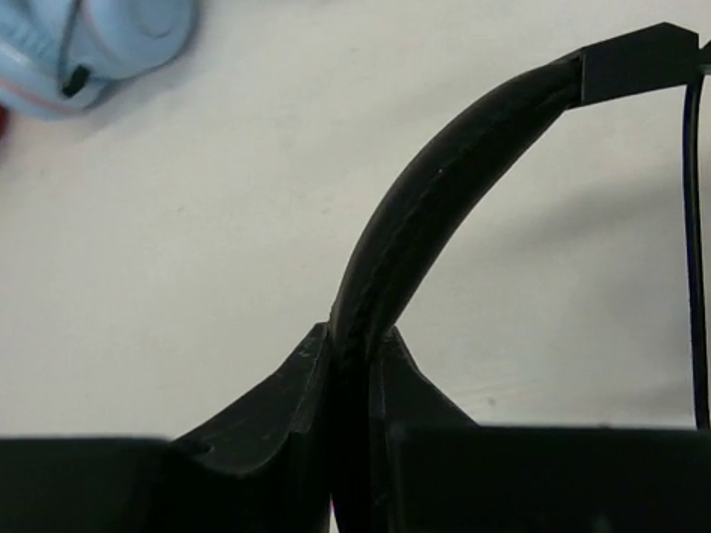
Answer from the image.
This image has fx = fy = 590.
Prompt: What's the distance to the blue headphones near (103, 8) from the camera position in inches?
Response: approx. 11.9 inches

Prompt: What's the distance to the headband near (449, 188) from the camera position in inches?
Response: approx. 4.2 inches

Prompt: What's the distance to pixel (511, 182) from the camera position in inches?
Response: approx. 11.6 inches

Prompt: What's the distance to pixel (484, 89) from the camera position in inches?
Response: approx. 11.7 inches

